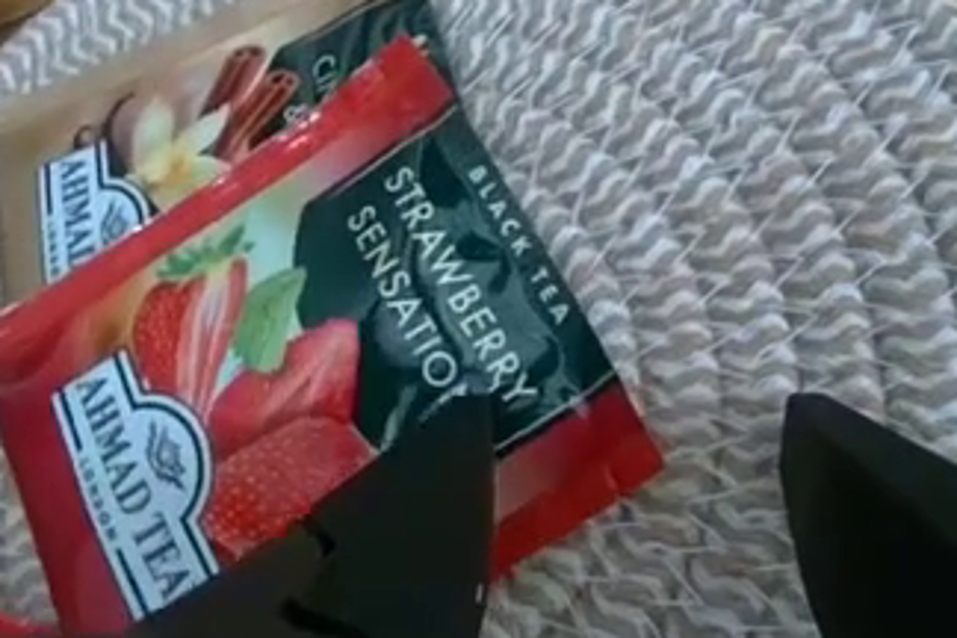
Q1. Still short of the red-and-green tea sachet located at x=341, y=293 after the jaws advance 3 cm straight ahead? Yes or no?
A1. No.

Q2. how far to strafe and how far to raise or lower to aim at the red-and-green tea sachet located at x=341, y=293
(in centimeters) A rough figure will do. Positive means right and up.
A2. (-4, +1)

